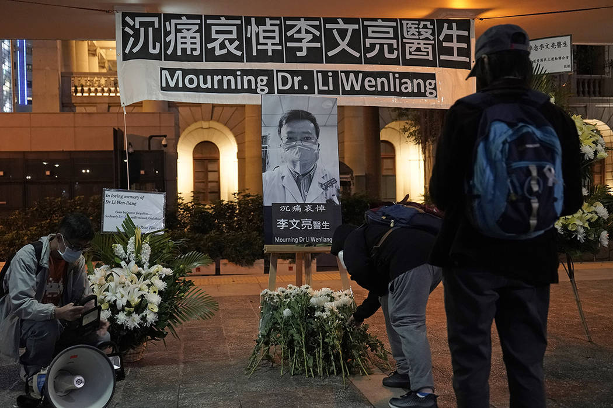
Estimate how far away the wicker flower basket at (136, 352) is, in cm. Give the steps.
Edges: (123, 358), (147, 346)
Real size: about 22.3 cm
Size in the image = sqrt((147 - 123)^2 + (358 - 346)^2) = 27 px
Focal length: about 660 px
Depth = focal length * real size / size in the image = 660 * 22.3 / 27 = 545.1 cm
